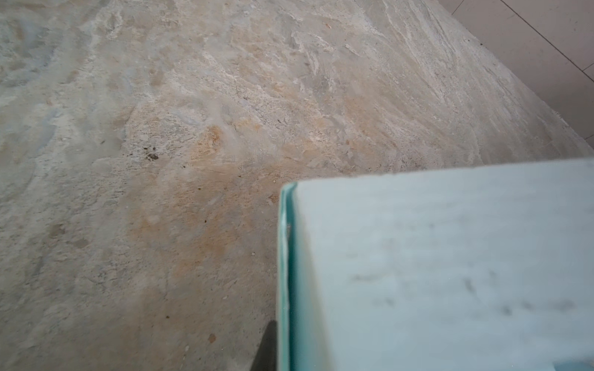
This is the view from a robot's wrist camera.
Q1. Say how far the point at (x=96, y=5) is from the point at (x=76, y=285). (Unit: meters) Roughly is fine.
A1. 0.21 meters

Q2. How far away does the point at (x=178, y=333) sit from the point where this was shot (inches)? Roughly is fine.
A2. 5 inches

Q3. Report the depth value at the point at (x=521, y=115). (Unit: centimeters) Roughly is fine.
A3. 40 centimeters

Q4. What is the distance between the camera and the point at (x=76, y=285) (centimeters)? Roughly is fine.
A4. 12 centimeters

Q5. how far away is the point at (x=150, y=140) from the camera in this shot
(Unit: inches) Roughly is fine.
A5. 6 inches

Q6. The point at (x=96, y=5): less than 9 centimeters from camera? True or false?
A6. false

